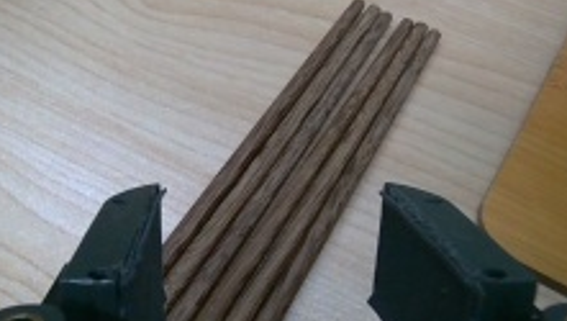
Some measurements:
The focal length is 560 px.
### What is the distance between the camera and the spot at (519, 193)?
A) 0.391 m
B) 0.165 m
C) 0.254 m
B

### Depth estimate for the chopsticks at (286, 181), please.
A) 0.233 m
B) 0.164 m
B

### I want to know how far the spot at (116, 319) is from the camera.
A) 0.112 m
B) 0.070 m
B

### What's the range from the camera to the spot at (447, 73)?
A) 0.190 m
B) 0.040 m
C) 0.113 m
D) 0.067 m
A

